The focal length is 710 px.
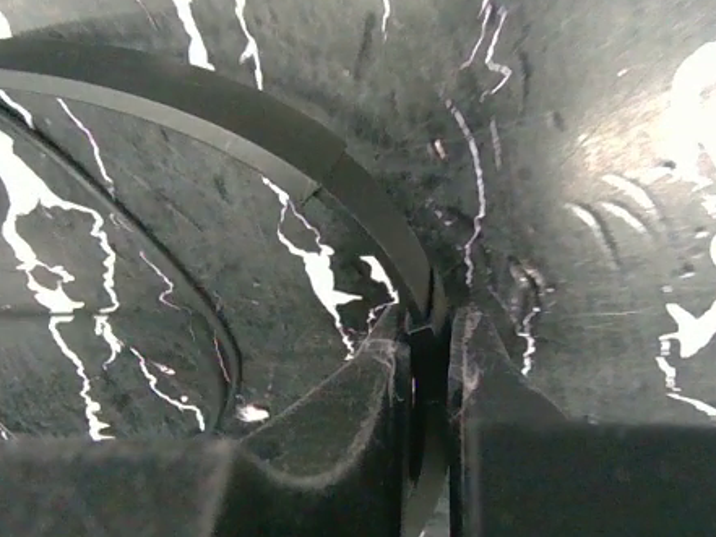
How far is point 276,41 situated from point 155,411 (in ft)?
0.331

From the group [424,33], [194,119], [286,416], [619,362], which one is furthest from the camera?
[619,362]

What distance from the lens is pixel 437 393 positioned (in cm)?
13.6

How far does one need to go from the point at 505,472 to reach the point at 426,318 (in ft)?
0.338

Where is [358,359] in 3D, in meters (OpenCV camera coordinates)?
(0.001, 0.014, 0.111)

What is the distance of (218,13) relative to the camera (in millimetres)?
144

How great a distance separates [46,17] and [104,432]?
0.104 metres

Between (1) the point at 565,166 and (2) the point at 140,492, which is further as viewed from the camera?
(1) the point at 565,166

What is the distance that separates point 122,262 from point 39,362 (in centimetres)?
3.9

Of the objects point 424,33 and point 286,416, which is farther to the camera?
point 424,33

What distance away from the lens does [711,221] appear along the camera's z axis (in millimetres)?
143

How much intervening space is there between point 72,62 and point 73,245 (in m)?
0.059

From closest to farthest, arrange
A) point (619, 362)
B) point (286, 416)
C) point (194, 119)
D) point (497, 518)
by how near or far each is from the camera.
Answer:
point (497, 518), point (286, 416), point (194, 119), point (619, 362)

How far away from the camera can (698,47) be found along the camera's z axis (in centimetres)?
12.8

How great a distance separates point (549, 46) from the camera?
134mm

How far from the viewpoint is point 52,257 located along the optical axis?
0.577 ft

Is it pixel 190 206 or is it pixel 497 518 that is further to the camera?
pixel 190 206

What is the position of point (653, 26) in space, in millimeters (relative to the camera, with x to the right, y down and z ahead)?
(58, -47, 128)

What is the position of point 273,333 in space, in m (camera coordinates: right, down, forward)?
(-0.019, 0.015, 0.175)

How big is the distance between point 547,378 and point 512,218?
0.043 metres

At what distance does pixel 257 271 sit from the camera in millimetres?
168

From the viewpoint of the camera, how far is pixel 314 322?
0.563 feet

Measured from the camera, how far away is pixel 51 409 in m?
0.197
